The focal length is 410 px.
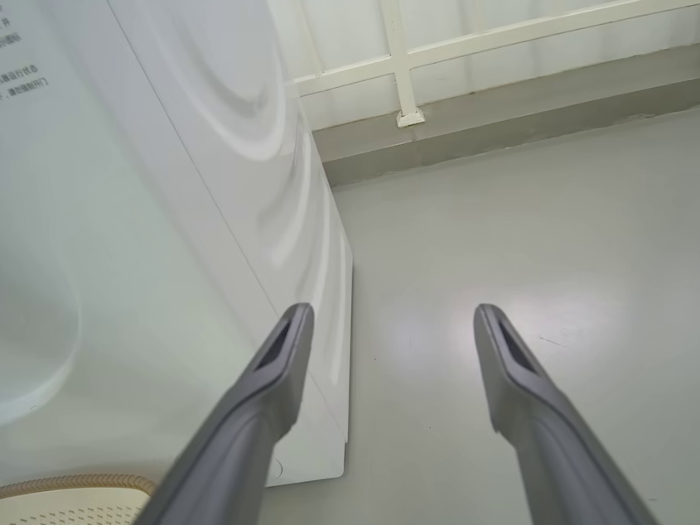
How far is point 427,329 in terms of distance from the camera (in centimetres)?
59.1

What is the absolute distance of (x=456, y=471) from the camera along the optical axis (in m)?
0.43

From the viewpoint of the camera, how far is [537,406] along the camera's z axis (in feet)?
0.24

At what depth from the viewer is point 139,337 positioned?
0.990 feet

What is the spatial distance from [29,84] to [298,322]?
0.20m

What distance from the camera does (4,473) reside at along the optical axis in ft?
1.47

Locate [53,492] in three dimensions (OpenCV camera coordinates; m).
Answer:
(-0.297, 0.230, 0.424)

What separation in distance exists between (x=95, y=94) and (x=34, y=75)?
0.03 metres

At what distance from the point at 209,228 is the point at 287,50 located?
80.0 centimetres

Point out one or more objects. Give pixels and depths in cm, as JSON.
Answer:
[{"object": "white railing", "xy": [517, 31], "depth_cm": 85.0}]

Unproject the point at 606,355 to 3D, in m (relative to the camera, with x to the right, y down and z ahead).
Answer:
(0.311, 0.114, 0.478)

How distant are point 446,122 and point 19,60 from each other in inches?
35.31

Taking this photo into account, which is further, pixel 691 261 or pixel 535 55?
pixel 535 55

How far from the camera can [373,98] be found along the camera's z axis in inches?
38.91

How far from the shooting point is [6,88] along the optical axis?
19.4 centimetres

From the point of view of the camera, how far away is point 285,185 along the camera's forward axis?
1.451 ft

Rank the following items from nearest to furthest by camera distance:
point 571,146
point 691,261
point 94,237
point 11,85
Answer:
point 11,85 < point 94,237 < point 691,261 < point 571,146

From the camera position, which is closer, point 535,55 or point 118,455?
point 118,455
